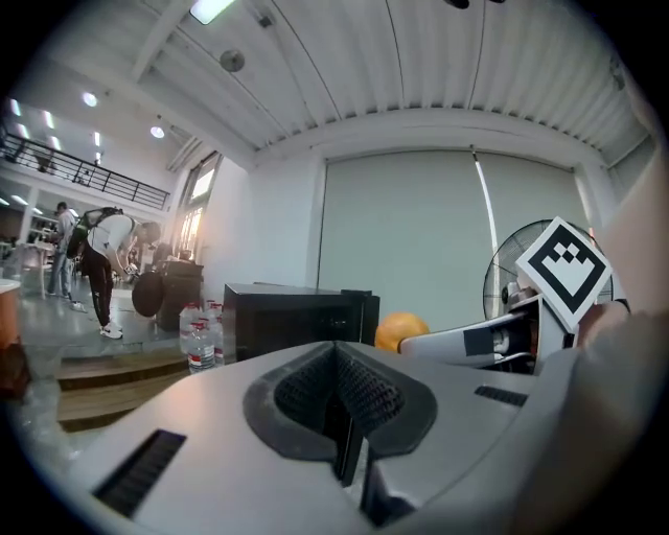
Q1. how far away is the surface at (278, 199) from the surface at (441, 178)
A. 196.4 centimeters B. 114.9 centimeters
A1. A.

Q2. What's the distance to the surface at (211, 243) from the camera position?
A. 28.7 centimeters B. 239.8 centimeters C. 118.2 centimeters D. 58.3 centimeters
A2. B.

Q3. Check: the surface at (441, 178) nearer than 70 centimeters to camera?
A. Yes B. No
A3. B.

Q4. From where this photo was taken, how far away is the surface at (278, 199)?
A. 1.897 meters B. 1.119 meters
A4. A.

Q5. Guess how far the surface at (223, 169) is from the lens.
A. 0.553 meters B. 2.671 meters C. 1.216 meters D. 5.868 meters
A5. B.

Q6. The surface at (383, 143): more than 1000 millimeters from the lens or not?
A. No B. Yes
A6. B.

